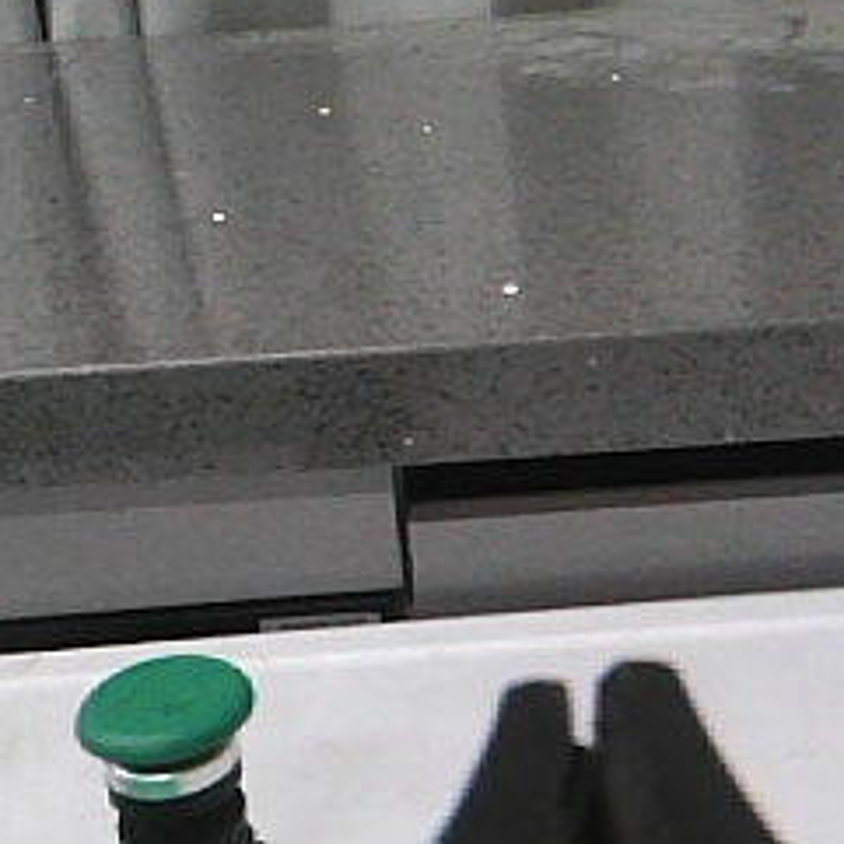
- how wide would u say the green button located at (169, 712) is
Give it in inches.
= 1.5
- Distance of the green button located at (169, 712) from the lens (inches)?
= 14.9
